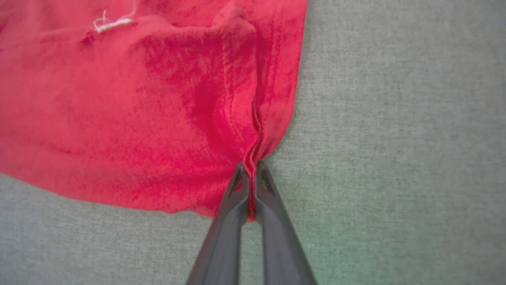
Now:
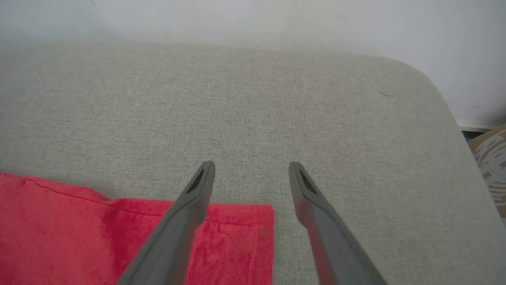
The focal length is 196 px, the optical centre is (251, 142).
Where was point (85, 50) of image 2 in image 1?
out of view
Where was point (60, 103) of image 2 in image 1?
out of view
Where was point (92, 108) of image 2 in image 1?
out of view
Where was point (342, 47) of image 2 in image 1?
out of view
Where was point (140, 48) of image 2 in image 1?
out of view
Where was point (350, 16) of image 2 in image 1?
out of view
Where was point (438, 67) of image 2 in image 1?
out of view
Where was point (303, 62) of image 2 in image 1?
out of view
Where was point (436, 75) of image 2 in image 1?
out of view
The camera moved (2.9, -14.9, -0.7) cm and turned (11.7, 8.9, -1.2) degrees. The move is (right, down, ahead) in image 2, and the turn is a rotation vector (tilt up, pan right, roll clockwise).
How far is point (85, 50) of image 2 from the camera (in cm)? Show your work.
In image 1: out of view, so can't triangulate
Depth ≈ 25.6 cm
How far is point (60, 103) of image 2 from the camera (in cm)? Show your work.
In image 1: out of view, so can't triangulate
Depth ≈ 20.2 cm
